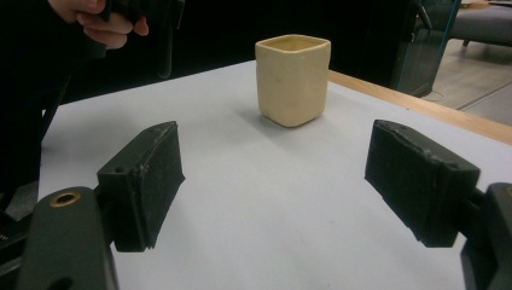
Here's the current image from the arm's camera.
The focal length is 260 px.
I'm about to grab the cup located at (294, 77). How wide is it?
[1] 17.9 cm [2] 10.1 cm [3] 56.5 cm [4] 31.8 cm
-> [2]
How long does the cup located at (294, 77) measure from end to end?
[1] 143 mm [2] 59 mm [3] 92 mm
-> [1]
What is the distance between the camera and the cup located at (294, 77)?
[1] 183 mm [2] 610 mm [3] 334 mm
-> [3]
